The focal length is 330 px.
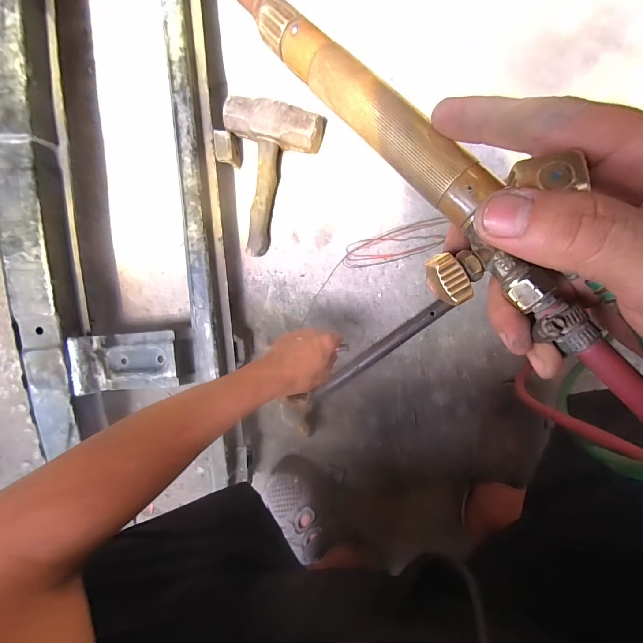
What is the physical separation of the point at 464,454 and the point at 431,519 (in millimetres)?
129

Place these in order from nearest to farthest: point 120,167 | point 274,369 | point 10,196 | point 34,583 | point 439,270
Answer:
point 439,270, point 34,583, point 274,369, point 10,196, point 120,167

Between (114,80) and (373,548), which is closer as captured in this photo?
(373,548)

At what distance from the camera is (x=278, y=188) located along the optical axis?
0.583 m

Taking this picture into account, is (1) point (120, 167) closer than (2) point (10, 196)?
No

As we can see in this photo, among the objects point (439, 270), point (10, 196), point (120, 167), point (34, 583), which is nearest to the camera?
point (439, 270)

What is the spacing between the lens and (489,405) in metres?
0.548

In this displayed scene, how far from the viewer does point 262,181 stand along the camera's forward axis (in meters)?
0.553

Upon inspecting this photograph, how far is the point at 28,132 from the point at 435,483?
0.900 meters

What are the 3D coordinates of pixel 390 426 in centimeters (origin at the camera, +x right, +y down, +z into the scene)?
(12.5, 18.9, 58.8)

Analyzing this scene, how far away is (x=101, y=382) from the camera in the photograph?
552 mm

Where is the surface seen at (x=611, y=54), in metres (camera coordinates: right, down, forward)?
(0.449, -0.414, 0.504)

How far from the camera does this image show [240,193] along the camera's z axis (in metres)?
0.602

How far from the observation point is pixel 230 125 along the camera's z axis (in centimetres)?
55.0

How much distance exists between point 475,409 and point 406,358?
0.145 meters

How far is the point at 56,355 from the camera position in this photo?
1.740 feet

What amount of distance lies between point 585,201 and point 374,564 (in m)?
0.643

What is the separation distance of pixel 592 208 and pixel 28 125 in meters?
0.754

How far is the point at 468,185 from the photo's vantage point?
0.144 meters

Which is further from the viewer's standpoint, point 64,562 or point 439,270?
point 64,562

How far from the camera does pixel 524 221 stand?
0.106 meters

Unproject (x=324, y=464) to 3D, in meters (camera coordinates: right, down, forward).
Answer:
(0.005, 0.256, 0.586)

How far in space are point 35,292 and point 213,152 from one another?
361 millimetres
